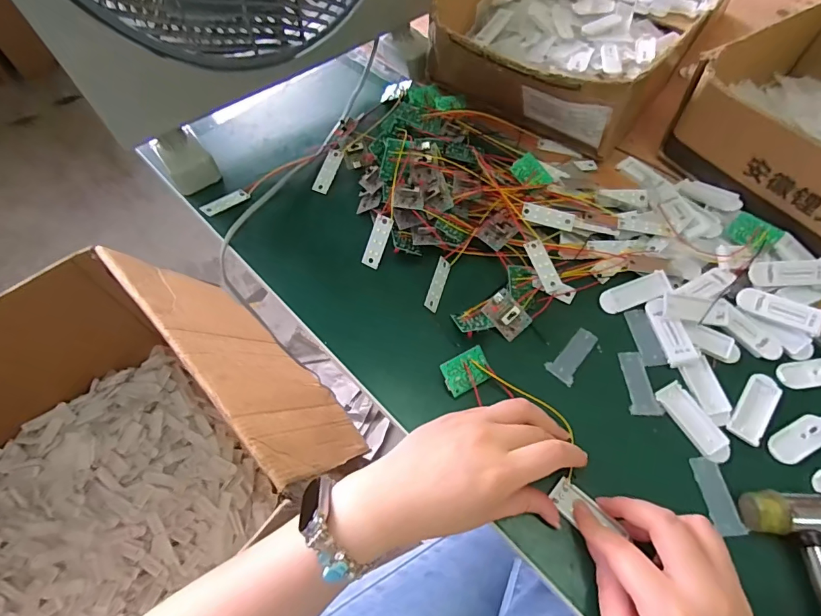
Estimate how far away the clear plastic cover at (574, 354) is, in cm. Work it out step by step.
Opposite edges: (591, 332), (556, 378)
Actual size ≈ 4.5 cm
Apparent size = √((591 - 556)² + (378 - 332)²) = 58 px
Focal length ≈ 440 px
Depth = focal length · actual size / apparent size = 440 · 4.5 / 58 = 34.1 cm
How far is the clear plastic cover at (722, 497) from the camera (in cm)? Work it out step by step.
Opposite edges: (698, 457), (734, 536)
Actual size ≈ 5.7 cm
Apparent size = √((734 - 698)² + (536 - 457)²) = 87 px
Depth = focal length · actual size / apparent size = 440 · 5.7 / 87 = 28.8 cm
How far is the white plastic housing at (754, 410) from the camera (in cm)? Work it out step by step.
Opposite edges: (770, 377), (740, 439)
Actual size ≈ 4.9 cm
Apparent size = √((770 - 740)² + (439 - 377)²) = 69 px
Depth = focal length · actual size / apparent size = 440 · 4.9 / 69 = 31.2 cm
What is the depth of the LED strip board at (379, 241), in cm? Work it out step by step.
Opposite edges: (386, 215), (369, 267)
Actual size ≈ 4.7 cm
Apparent size = √((386 - 369)² + (267 - 215)²) = 55 px
Depth = focal length · actual size / apparent size = 440 · 4.7 / 55 = 37.6 cm
